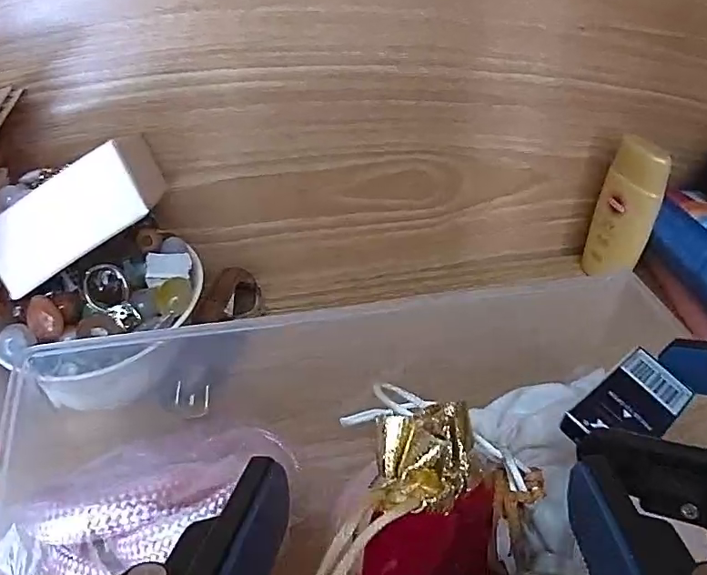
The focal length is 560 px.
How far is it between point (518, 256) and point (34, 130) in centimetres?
30.8

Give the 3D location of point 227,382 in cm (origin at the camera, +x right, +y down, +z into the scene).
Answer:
(-4.9, 3.6, 21.0)

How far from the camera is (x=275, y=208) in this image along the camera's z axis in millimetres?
302

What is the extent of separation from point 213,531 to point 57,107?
0.230 meters

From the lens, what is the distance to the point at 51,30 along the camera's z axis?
0.213m

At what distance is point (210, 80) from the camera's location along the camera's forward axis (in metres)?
0.253

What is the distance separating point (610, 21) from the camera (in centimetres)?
28.4

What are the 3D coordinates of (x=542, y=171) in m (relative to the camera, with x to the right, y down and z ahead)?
(0.120, -0.076, 0.340)

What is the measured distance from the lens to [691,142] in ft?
1.159

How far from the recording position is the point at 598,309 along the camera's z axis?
0.232 m

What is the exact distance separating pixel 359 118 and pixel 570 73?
0.434ft

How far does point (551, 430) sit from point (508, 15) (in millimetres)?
220

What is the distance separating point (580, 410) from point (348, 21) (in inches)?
8.24

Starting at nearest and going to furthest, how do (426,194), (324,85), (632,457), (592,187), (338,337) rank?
1. (632,457)
2. (338,337)
3. (324,85)
4. (426,194)
5. (592,187)

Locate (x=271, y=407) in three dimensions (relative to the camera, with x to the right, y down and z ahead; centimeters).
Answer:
(-3.5, 4.9, 22.7)

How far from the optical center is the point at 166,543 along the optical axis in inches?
4.26

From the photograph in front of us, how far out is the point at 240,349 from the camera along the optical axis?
0.648 ft

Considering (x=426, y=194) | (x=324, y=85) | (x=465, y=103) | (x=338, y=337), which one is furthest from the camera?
(x=426, y=194)

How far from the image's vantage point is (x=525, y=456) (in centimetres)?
16.9

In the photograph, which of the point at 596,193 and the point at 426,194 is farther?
the point at 596,193

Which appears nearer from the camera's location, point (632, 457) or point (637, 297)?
point (632, 457)

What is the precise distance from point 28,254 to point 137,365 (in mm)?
66
